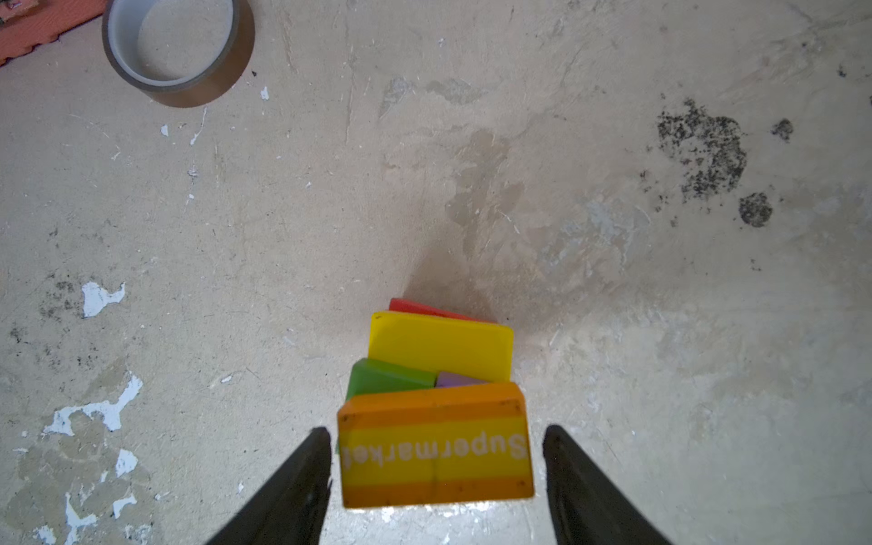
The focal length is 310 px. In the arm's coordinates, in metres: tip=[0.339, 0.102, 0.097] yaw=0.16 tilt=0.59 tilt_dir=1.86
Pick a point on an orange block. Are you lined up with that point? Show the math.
Orange block: at (428, 445)
Where the gripper would land: (432, 446)
Error right in the image ≈ -0.001 m
Error up in the image ≈ 0.002 m
Image right, in the arm's axes = (cos(yaw), sin(yaw)) = (cos(0.16), sin(0.16)) = (0.987, 0.159)
Image up, in the arm's axes = (-sin(yaw), cos(yaw)) = (-0.159, 0.987)
Move = error right × image right + error up × image up = -0.001 × (0.987, 0.159) + 0.002 × (-0.159, 0.987) = (-0.001, 0.002) m
Target = tip + move = (0.339, 0.102) + (-0.001, 0.002) = (0.338, 0.104) m
Length of the move = √((-0.001)² + 0.002²) = 0.002 m
Lined up (within 0.02 m)? 0.002 < 0.02, so yes
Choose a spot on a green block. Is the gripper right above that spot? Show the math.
Green block: at (377, 377)
Where the gripper would land: (432, 446)
Error right in the image ≈ -0.023 m
Error up in the image ≈ 0.016 m
Image right, in the arm's axes = (cos(yaw), sin(yaw)) = (cos(0.16), sin(0.16)) = (0.987, 0.159)
Image up, in the arm's axes = (-sin(yaw), cos(yaw)) = (-0.159, 0.987)
Move = error right × image right + error up × image up = -0.023 × (0.987, 0.159) + 0.016 × (-0.159, 0.987) = (-0.025, 0.012) m
Target = tip + move = (0.339, 0.102) + (-0.025, 0.012) = (0.314, 0.114) m
Length of the move = √((-0.025)² + 0.012²) = 0.028 m
Lined up (within 0.02 m)? 0.028 ≥ 0.02, so no
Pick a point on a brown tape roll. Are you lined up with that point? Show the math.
Brown tape roll: at (195, 89)
Where the gripper would land: (432, 446)
Error right in the image ≈ -0.157 m
Error up in the image ≈ 0.170 m
Image right, in the arm's axes = (cos(yaw), sin(yaw)) = (cos(0.16), sin(0.16)) = (0.987, 0.159)
Image up, in the arm's axes = (-sin(yaw), cos(yaw)) = (-0.159, 0.987)
Move = error right × image right + error up × image up = -0.157 × (0.987, 0.159) + 0.170 × (-0.159, 0.987) = (-0.182, 0.143) m
Target = tip + move = (0.339, 0.102) + (-0.182, 0.143) = (0.157, 0.245) m
Length of the move = √((-0.182)² + 0.143²) = 0.231 m
Lined up (within 0.02 m)? 0.231 ≥ 0.02, so no
